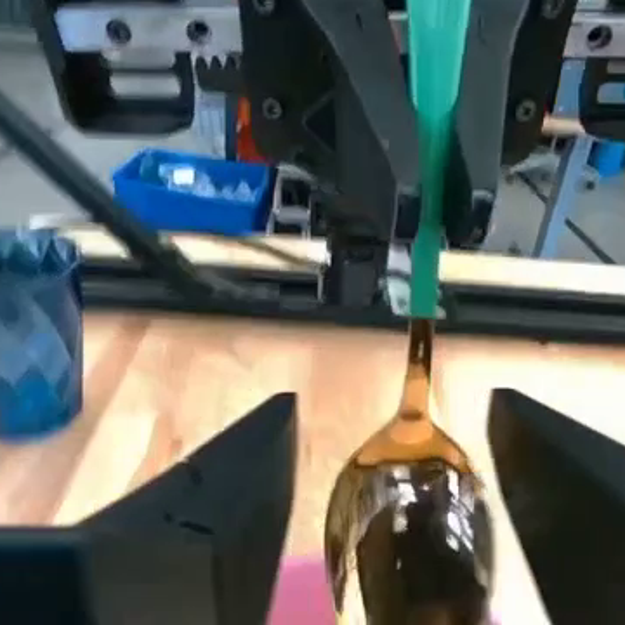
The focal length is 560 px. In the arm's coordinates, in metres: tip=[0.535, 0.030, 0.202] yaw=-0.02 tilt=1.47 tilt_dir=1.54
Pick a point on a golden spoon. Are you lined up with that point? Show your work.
Golden spoon: pixel (407, 511)
Spot straight below the gripper: (392, 410)
Offset right in the image ≈ 0.000 m
Offset up in the image ≈ -0.025 m
Image right, in the arm's axes = (cos(yaw), sin(yaw)) = (cos(-0.02), sin(-0.02)) = (1.000, -0.020)
Image up, in the arm's axes = (-sin(yaw), cos(yaw)) = (0.020, 1.000)
Move = offset right * image right + offset up * image up = 0.000 * (1.000, -0.020) + (-0.025) * (0.020, 1.000) = (-0.001, -0.025) m
New position = tip + move = (0.535, 0.030) + (-0.001, -0.025) = (0.534, 0.005) m
Length of the move = sqrt((-0.001)^2 + (-0.025)^2) = 0.025 m
Lined up (within 0.02 m)? 0.025 >= 0.02, so no
